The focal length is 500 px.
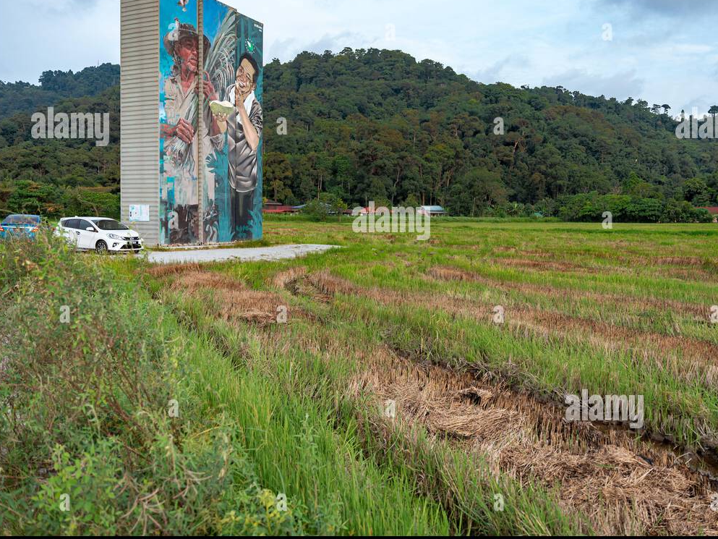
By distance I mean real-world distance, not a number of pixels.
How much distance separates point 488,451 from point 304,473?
5.57 ft

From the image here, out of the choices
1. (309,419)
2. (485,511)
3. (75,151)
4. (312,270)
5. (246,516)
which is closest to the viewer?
(246,516)

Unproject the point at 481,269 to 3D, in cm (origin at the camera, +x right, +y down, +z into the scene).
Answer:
(456, 0, 1844)

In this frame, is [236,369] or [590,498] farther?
[236,369]

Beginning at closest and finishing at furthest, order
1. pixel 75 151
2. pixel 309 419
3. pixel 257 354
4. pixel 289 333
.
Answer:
pixel 309 419
pixel 257 354
pixel 289 333
pixel 75 151

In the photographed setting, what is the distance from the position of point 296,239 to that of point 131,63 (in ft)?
51.0

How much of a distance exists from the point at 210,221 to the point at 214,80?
7.50 meters

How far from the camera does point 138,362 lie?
4011mm

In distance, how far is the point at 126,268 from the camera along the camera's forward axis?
12576 millimetres

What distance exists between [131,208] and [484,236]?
26.6 m

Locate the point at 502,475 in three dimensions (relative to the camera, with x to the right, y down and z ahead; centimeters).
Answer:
(110, 157, 383)

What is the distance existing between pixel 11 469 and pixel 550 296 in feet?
37.9

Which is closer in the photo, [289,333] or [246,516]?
[246,516]

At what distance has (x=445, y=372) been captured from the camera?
685 cm

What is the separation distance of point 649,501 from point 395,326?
6017mm

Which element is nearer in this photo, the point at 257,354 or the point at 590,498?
the point at 590,498

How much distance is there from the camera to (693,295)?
1229 centimetres

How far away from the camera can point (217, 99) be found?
90.0 ft

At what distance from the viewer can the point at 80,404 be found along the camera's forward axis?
3571 mm

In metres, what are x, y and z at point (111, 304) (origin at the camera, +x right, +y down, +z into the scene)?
(-2.21, 0.31, 4.69)

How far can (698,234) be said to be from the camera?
4309cm

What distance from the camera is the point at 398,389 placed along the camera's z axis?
5.96 metres

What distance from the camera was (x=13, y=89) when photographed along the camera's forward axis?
74.6 metres
